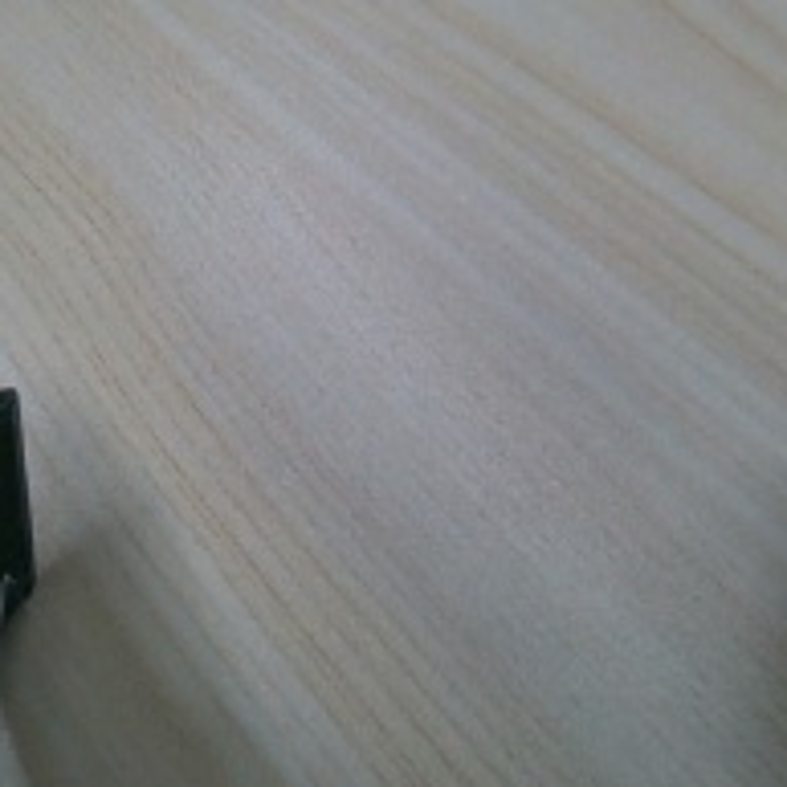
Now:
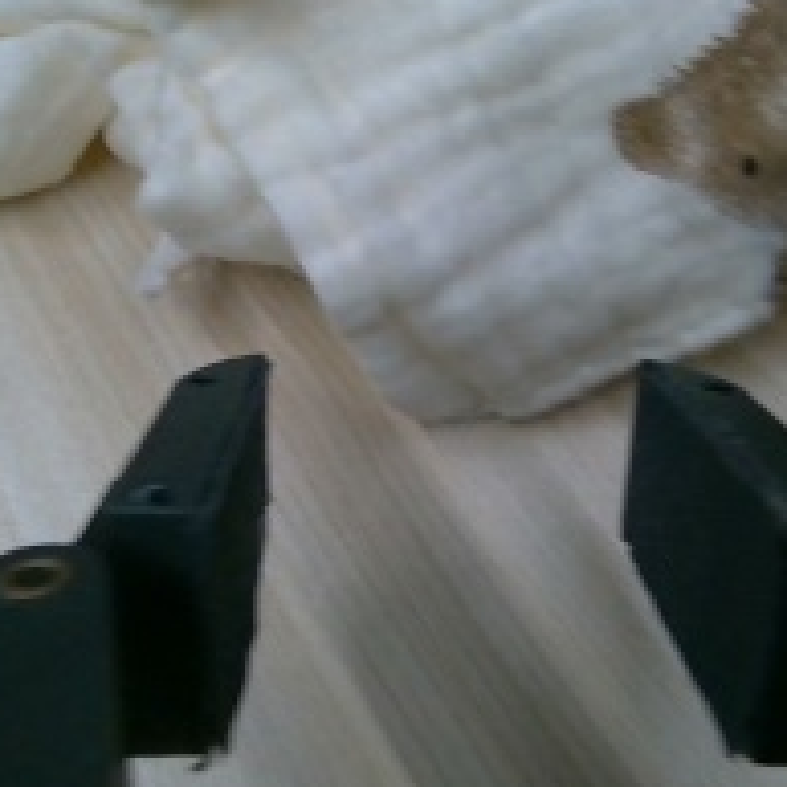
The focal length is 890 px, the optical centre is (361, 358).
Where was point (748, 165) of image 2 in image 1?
moved
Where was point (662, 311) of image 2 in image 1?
moved
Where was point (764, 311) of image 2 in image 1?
moved
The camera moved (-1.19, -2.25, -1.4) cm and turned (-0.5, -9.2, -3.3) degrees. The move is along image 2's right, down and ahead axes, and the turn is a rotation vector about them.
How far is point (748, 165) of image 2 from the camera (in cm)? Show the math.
Same point in image 1: it moved, so can't triangulate
Depth by eye ≈ 11.2 cm
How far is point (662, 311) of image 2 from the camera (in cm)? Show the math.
Same point in image 1: it moved, so can't triangulate
Depth by eye ≈ 12.1 cm
